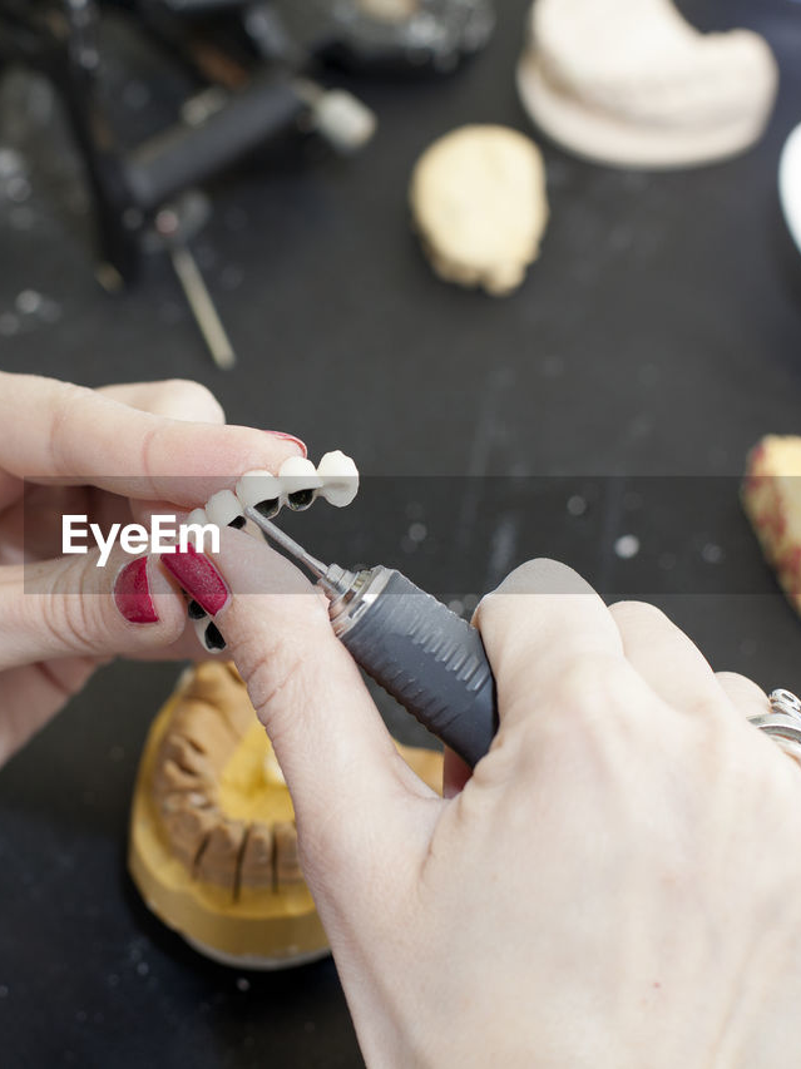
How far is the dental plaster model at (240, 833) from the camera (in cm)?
36.1
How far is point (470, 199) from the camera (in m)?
0.465
